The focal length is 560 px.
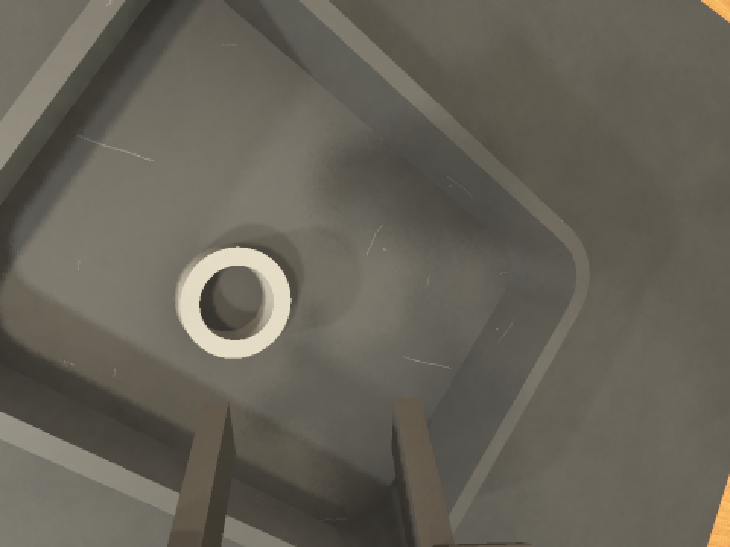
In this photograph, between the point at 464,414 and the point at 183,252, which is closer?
the point at 183,252

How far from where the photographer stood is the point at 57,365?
0.724 feet

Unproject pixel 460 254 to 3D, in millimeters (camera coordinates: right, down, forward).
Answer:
(50, -10, 301)

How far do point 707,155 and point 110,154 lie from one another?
1.195 ft

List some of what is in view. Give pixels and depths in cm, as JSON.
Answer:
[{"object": "tray", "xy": [272, 170], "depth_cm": 25.2}]

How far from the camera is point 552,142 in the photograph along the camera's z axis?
1.064 feet

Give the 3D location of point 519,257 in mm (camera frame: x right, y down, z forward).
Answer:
(83, -9, 309)

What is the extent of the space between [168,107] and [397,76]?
0.10 metres

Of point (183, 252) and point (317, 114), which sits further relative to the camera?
point (317, 114)

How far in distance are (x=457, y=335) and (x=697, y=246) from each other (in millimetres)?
194

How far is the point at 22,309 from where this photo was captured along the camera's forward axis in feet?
0.70

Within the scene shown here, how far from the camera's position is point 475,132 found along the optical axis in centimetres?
30.1

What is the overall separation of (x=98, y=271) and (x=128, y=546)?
12.6 centimetres

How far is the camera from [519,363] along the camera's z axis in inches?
10.95

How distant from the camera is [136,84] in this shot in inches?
8.77

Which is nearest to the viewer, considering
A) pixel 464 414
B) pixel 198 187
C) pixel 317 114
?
pixel 198 187

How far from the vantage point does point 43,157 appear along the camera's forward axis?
8.30 inches

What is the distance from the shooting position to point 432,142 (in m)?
0.25
